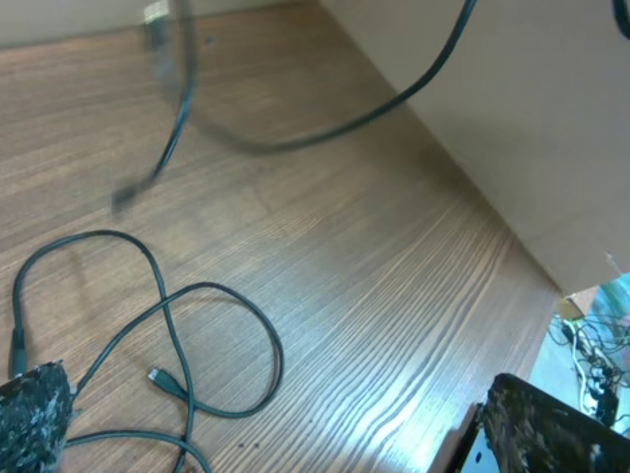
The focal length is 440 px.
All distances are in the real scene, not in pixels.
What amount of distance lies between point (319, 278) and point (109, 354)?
10.88 inches

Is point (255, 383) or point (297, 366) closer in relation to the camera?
point (255, 383)

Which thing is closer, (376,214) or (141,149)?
(141,149)

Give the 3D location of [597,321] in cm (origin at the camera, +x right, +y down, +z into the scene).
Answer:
(144.2, 43.8, 232.3)

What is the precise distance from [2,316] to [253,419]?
0.261 m

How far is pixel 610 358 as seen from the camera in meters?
2.308

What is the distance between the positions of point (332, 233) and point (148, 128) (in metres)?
0.288

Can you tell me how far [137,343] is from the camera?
42.4cm

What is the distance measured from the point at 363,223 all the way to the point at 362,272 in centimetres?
8.6

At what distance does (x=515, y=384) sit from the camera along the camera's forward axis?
3.51 inches

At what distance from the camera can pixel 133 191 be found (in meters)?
0.494

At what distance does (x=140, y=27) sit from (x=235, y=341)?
1.554 ft

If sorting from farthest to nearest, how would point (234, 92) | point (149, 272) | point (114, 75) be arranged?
point (234, 92), point (114, 75), point (149, 272)

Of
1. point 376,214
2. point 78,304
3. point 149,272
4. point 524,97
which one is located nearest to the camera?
point 78,304

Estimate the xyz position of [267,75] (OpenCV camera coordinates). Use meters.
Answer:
(-0.079, -0.267, 0.720)

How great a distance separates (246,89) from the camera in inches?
26.62

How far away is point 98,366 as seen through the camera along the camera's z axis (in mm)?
395

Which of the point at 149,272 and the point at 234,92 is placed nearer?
the point at 149,272

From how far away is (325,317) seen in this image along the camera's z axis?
22.11 inches

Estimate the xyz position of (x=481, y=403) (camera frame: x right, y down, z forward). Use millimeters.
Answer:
(238, 240, 639)

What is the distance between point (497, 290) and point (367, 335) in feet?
1.064

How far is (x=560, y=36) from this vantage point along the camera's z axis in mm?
728

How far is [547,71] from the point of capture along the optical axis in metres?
0.761
